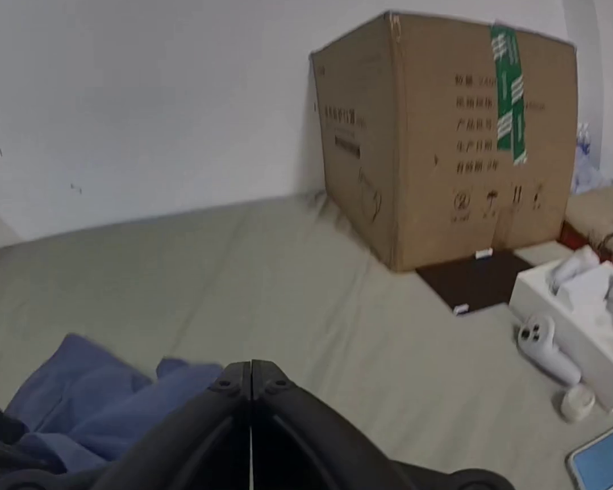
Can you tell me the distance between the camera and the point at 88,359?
431mm

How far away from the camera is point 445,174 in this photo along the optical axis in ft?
1.888

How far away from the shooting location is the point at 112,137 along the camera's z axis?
93.9 cm

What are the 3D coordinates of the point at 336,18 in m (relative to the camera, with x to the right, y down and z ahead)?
(0.133, -0.769, 0.933)

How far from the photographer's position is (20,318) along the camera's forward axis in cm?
52.6

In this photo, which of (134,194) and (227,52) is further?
(134,194)

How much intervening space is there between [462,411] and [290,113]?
993 mm

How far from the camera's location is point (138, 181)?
3.368ft

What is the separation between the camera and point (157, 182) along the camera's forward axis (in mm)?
1046

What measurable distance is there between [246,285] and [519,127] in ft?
2.167

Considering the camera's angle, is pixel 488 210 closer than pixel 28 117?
Yes

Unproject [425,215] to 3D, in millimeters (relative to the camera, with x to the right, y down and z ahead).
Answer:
(235, -55, 608)

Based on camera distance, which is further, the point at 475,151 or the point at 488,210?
the point at 488,210

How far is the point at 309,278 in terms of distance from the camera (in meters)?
0.648

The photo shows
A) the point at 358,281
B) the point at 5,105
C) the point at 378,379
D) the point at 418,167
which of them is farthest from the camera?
the point at 5,105

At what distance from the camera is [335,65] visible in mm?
768

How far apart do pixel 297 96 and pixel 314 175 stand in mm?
288

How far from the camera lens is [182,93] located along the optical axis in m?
0.940

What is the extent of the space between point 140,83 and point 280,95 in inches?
19.04

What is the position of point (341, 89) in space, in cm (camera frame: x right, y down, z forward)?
(10.1, -39.8, 77.3)

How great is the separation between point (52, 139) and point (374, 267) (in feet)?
3.808

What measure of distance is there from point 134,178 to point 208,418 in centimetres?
114.7

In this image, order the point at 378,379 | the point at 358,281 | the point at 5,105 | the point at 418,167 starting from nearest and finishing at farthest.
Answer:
the point at 378,379 → the point at 418,167 → the point at 358,281 → the point at 5,105
